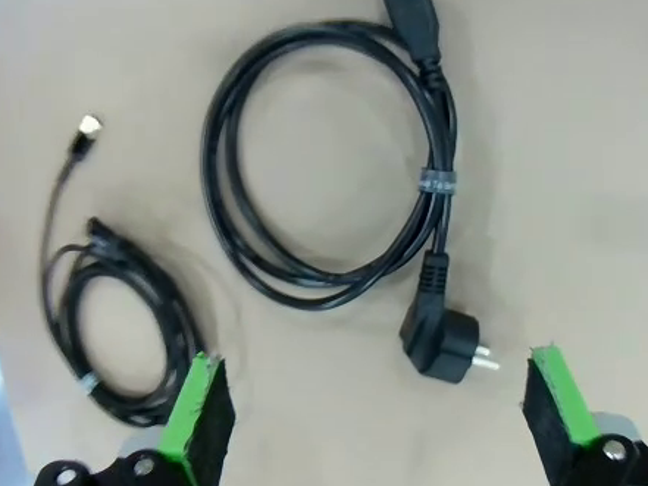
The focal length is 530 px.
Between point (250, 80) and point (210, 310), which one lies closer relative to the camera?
point (250, 80)

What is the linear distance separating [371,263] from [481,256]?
0.06 m

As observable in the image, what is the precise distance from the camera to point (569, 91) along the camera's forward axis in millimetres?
245

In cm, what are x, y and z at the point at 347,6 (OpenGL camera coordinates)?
(1.1, 13.1, -27.5)

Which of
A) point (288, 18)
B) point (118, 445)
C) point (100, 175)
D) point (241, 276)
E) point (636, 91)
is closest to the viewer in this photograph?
point (636, 91)

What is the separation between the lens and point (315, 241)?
30.3 cm

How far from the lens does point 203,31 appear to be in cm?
30.6

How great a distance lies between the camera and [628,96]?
0.23 m

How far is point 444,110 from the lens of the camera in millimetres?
249

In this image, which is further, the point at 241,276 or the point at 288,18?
the point at 241,276

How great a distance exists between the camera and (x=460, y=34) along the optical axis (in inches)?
10.17

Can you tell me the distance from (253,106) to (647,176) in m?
0.22

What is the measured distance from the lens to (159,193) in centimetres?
33.3

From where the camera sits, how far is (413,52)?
246mm

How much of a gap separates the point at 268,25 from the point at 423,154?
119 millimetres

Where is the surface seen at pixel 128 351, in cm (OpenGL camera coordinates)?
(-14.2, -7.8, -36.4)

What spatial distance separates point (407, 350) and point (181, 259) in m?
0.16

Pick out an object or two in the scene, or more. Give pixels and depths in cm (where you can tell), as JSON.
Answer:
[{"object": "thinner cable", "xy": [99, 245]}, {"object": "table", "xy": [617, 84], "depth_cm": 23.6}, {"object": "power cable", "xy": [432, 179]}]
